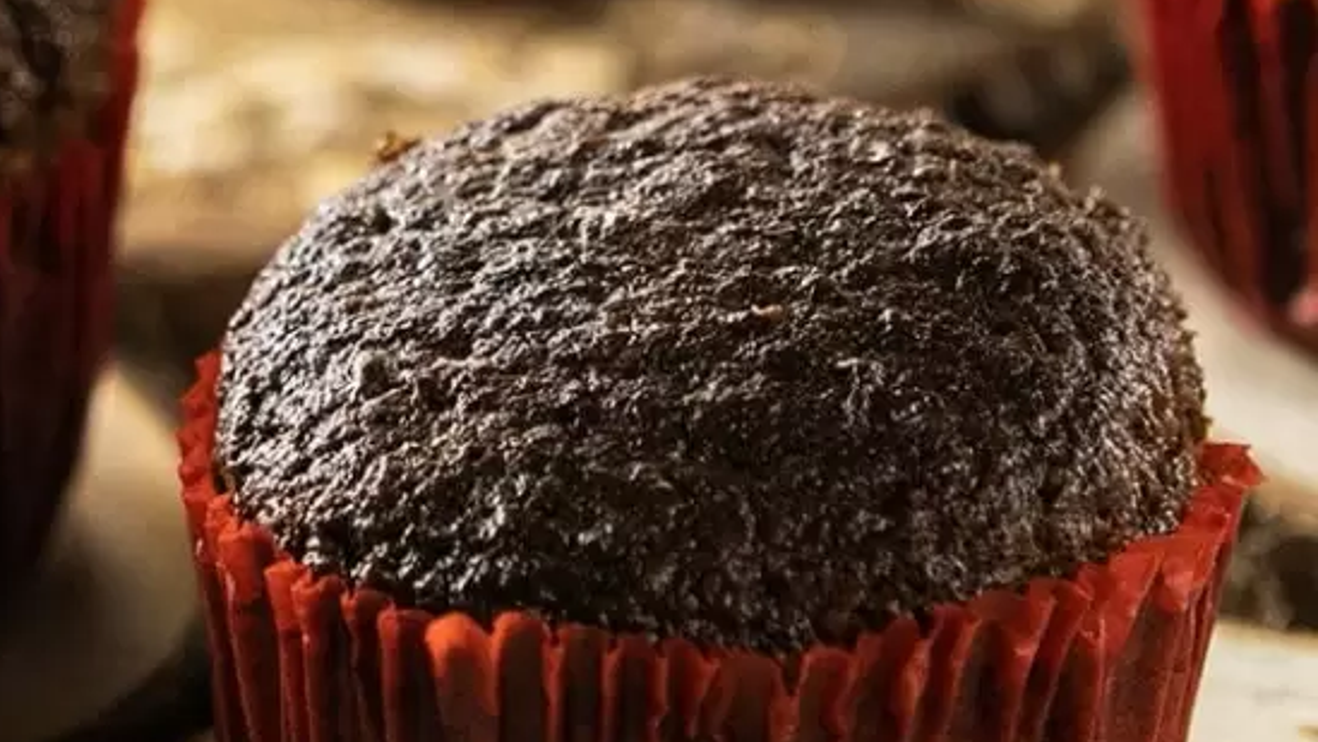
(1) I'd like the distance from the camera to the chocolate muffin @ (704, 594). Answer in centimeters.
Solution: 36.0 cm
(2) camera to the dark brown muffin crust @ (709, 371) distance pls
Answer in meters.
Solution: 0.369 m
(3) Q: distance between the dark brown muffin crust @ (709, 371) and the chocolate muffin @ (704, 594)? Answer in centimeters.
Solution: 1.6 cm
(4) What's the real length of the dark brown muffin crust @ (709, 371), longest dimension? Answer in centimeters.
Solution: 6.3 cm
